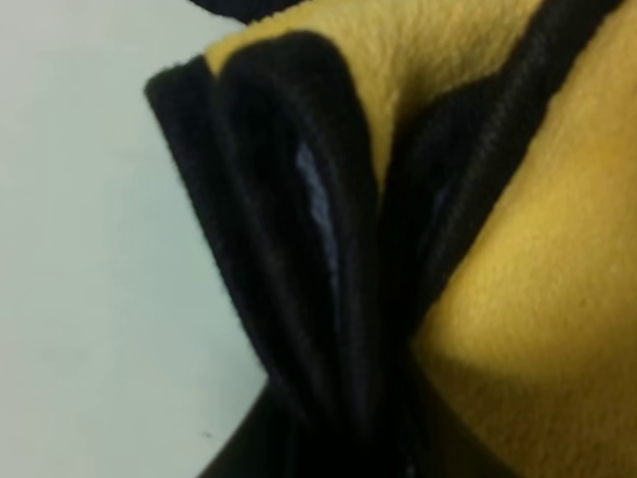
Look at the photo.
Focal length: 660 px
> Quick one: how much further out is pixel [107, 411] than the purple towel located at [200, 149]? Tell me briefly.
I don't see any purple towel in this image.
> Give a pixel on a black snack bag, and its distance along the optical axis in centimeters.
There isn't a black snack bag in this view.
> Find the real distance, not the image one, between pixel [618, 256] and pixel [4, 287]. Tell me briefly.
15.7 centimetres
